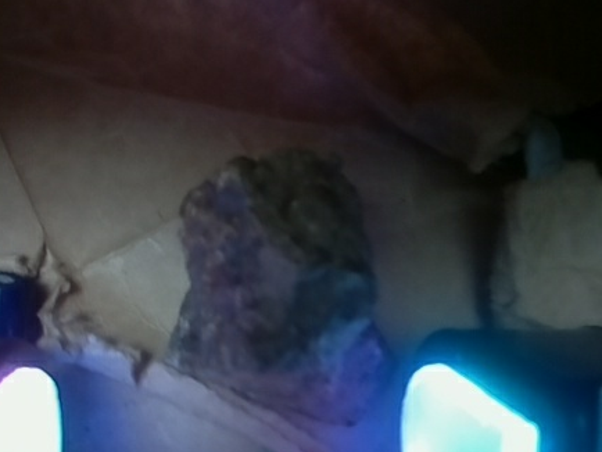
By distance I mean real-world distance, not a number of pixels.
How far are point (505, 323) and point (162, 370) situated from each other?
5.6cm

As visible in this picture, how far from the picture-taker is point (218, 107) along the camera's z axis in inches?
3.37

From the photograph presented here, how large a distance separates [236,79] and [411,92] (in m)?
0.03

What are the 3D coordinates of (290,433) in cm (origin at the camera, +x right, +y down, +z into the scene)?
(-0.1, 3.2, 7.1)

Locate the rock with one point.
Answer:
[279,284]

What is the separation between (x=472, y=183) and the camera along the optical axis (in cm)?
8.3

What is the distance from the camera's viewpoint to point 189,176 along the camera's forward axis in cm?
8.2

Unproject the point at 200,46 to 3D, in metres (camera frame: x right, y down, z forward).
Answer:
(-0.018, -0.033, 0.082)

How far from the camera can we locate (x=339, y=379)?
6.5 cm

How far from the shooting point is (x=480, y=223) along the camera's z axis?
0.08m

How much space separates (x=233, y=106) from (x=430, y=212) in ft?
0.13

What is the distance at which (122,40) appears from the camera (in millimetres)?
81

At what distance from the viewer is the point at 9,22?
3.08 inches

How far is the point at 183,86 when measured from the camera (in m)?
0.08
